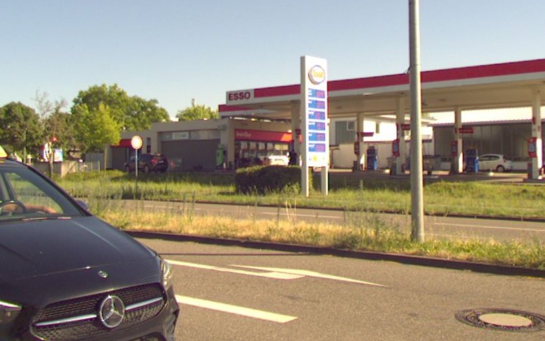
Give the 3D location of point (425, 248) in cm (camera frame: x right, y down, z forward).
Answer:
(210, 104, 945)

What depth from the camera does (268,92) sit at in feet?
142

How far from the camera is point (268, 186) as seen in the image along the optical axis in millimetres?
32263

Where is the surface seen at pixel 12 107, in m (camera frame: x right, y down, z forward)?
(-28.32, -6.64, 71.06)

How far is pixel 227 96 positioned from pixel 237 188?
13.4m

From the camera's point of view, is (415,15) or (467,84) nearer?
(415,15)

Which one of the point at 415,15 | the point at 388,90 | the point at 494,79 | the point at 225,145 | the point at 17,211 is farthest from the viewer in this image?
the point at 225,145

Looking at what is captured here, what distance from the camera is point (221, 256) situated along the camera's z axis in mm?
10100

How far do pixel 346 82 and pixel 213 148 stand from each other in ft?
62.1

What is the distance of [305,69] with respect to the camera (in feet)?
102

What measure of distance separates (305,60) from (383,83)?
861 cm

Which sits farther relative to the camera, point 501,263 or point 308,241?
point 308,241

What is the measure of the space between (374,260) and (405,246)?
53cm

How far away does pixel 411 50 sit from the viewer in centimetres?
991

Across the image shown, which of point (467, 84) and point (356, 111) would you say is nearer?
point (467, 84)

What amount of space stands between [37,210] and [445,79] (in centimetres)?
3258

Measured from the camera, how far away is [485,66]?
114 ft

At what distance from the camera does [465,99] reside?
4333 cm

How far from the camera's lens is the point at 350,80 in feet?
130

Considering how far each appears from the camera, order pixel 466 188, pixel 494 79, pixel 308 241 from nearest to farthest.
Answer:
1. pixel 308 241
2. pixel 466 188
3. pixel 494 79

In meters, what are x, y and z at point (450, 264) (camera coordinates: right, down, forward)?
(2.32, 1.19, 8.96)

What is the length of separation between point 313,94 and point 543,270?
23.9 metres

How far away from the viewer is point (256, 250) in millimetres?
10822
